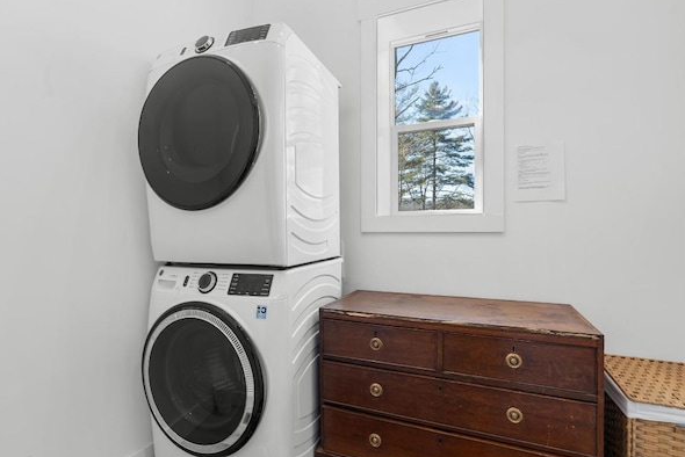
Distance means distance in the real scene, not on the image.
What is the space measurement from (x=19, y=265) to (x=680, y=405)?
219cm

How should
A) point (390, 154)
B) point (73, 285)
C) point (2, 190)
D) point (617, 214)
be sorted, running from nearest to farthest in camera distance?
point (2, 190)
point (73, 285)
point (617, 214)
point (390, 154)

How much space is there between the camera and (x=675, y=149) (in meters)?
1.55

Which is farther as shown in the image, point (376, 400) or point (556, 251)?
point (556, 251)

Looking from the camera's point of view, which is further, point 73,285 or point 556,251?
point 556,251

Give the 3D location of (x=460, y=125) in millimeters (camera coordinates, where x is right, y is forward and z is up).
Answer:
(653, 2024, 570)

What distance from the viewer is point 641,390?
50.0 inches

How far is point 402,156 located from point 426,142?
6.2 inches

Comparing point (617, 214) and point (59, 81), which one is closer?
point (59, 81)

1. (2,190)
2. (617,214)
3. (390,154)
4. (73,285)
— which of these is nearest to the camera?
(2,190)

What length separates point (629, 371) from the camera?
1.45 meters

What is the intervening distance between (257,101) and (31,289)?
1005 mm

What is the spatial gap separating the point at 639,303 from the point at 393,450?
4.05ft

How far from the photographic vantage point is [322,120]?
167 cm

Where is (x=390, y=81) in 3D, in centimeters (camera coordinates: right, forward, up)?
(28, 215, 87)

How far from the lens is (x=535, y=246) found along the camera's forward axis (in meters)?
1.75

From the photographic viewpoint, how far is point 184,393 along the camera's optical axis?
4.64 feet

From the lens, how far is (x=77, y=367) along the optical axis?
4.33 feet

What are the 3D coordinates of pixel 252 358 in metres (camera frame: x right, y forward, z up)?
(-0.32, 1.27, -0.47)

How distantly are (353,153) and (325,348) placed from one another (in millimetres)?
1145

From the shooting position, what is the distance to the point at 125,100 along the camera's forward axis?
1535 mm

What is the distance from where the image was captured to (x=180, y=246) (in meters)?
1.47

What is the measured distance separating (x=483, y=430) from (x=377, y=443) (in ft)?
1.33
